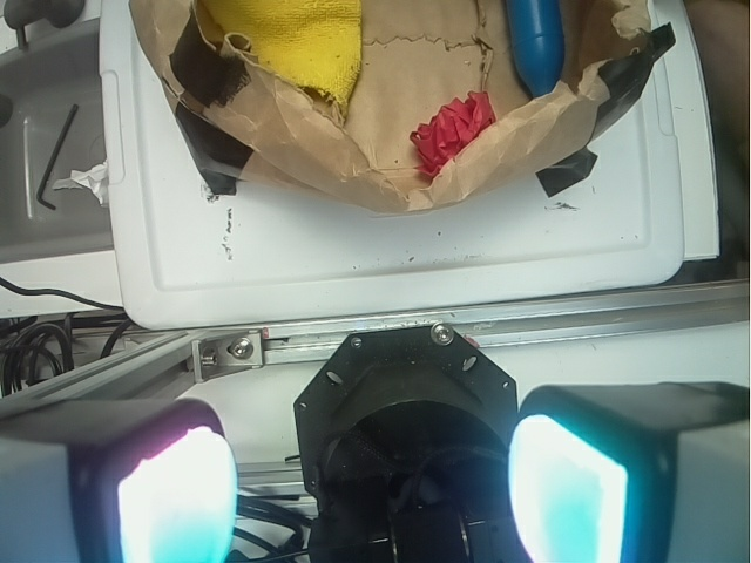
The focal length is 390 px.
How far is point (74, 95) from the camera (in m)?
0.315
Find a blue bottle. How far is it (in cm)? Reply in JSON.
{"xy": [535, 24], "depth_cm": 22.7}
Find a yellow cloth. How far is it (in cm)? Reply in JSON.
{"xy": [306, 40], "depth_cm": 24.4}
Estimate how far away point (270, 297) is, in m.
0.266
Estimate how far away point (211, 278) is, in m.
0.267
